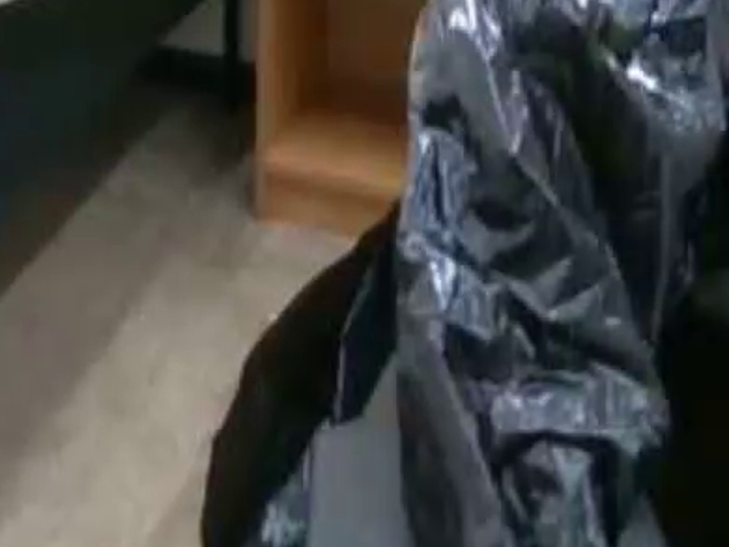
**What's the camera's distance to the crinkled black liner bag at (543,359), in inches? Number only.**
4.2

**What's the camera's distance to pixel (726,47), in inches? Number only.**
5.0

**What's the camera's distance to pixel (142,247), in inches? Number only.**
47.3

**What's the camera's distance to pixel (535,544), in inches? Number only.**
3.7

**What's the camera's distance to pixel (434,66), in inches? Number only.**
4.9

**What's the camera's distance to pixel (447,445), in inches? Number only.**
3.9

